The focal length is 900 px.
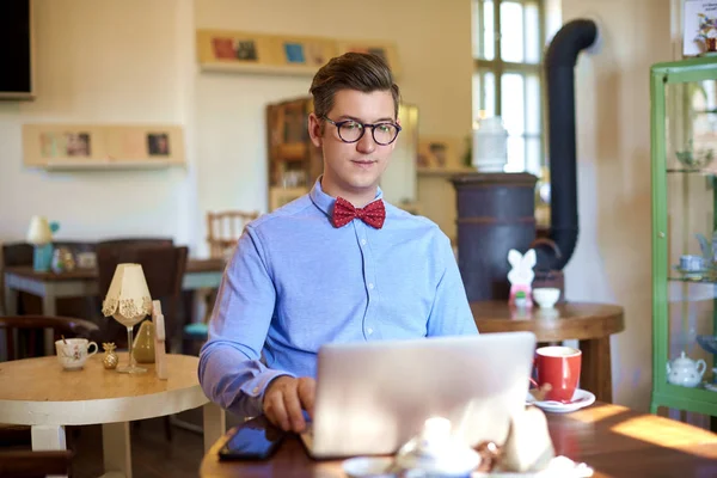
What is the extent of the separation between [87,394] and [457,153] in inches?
258

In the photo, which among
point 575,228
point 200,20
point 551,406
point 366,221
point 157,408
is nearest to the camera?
point 551,406

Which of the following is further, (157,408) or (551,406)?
(157,408)

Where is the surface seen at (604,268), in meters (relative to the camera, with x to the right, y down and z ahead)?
(1.16, 0.14, 4.25)

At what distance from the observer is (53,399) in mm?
2402

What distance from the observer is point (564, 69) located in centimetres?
419

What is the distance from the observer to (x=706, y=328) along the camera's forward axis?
3.56m

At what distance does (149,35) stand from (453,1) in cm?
295

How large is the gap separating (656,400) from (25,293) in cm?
455

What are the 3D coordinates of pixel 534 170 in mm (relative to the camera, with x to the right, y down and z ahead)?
(2052, -800, 10438)

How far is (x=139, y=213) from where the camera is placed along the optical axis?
24.5 feet

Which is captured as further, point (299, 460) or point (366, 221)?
point (366, 221)

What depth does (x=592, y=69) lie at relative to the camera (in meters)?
4.32

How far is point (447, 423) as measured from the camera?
1.20m

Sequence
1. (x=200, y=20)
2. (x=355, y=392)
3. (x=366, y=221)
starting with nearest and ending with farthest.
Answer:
(x=355, y=392)
(x=366, y=221)
(x=200, y=20)

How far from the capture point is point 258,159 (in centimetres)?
789

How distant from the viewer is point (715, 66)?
11.1 feet

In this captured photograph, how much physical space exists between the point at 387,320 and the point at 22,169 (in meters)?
5.83

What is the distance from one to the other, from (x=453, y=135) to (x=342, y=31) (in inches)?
59.1

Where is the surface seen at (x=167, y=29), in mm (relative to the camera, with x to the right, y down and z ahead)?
(-1609, -1770, 7566)

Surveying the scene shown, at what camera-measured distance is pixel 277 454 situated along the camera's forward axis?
136 centimetres

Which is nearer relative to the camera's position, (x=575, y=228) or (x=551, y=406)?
(x=551, y=406)

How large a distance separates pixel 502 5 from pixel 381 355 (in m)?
9.48
